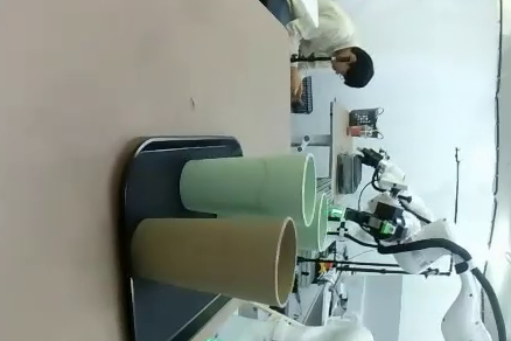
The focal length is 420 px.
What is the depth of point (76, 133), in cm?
34.0
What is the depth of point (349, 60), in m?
2.299
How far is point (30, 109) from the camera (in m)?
0.287
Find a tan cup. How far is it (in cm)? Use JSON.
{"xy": [233, 257], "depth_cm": 37.8}
